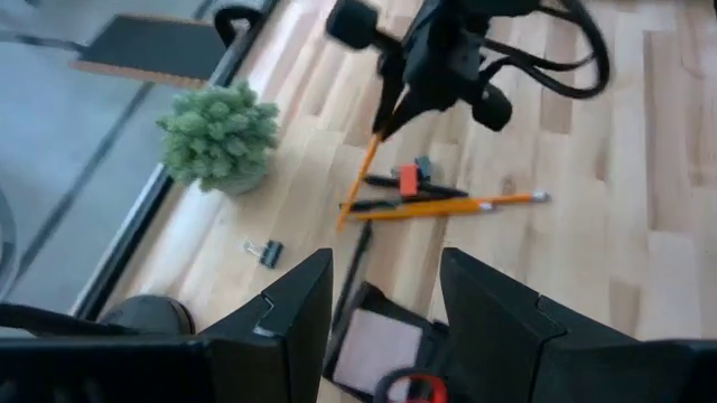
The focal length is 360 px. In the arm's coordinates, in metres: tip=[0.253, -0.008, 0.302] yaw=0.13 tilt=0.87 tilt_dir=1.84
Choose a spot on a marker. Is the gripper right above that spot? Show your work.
Marker: pixel (434, 187)
Where the gripper would land: (419, 364)
Offset right in the image ≈ 0.034 m
Offset up in the image ≈ 0.210 m
Image right, in the arm's axes = (cos(yaw), sin(yaw)) = (cos(0.13), sin(0.13)) = (0.992, 0.130)
Image up, in the arm's axes = (-sin(yaw), cos(yaw)) = (-0.130, 0.992)
Move = offset right · image right + offset up · image up = 0.034 · (0.992, 0.130) + 0.210 · (-0.130, 0.992) = (0.006, 0.213) m
Goal = tip + move = (0.253, -0.008) + (0.006, 0.213) = (0.259, 0.205) m
Distance to move = √(0.006² + 0.213²) = 0.213 m
Lined up (within 0.02 m)? 0.213 ≥ 0.02, so no
